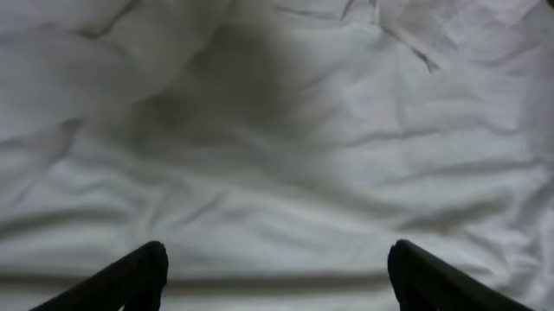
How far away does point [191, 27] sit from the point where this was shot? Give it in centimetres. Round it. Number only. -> 17
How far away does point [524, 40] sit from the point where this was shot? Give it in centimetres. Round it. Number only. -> 27
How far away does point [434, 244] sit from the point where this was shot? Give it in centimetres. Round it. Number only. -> 22
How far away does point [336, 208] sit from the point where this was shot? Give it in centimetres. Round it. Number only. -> 20
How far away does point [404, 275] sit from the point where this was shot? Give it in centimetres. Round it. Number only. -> 9
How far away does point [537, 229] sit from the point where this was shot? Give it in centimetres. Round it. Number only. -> 26
